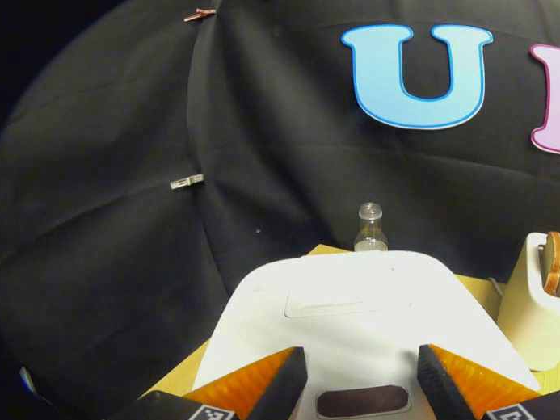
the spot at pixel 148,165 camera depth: 69.9 cm
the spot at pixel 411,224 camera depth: 52.7 cm
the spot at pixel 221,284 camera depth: 92.1 cm
